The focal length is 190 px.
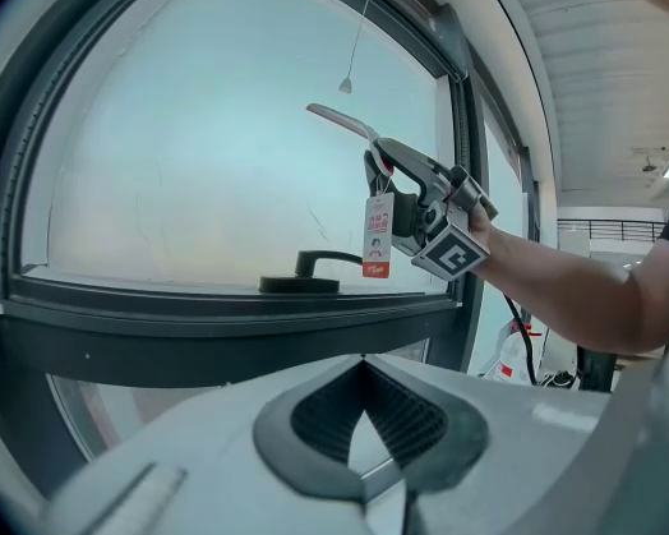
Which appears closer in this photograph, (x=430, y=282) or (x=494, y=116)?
(x=430, y=282)

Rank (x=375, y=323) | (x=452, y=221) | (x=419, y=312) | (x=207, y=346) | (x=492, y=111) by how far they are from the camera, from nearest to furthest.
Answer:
1. (x=452, y=221)
2. (x=207, y=346)
3. (x=375, y=323)
4. (x=419, y=312)
5. (x=492, y=111)

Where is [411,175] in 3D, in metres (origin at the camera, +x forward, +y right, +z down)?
(0.200, 0.089, -0.109)

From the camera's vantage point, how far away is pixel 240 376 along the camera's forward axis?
20.5 cm

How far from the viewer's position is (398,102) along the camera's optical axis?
375 millimetres

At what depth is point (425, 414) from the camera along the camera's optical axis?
0.059 meters

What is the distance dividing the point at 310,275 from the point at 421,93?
62.7cm

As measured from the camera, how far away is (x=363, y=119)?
0.329m

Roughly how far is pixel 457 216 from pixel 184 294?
30.2cm

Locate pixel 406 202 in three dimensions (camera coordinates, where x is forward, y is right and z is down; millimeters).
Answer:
(224, 90, -83)

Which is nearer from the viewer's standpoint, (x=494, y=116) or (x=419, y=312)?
(x=419, y=312)

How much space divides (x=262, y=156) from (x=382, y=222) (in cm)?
20.0

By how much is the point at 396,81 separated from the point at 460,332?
0.713m

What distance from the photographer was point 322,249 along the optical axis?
315mm

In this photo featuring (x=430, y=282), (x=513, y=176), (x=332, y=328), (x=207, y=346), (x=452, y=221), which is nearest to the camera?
(x=452, y=221)

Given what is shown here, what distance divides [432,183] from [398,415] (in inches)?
8.83

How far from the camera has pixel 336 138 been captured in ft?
1.005

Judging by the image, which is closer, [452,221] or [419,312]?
[452,221]

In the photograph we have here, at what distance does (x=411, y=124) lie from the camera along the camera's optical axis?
1.325 ft

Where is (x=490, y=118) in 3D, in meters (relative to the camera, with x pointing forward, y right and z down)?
(0.808, 0.997, -0.990)

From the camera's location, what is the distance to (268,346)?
21.9cm

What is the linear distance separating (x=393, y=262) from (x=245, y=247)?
0.290 m

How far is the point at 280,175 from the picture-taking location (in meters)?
0.268
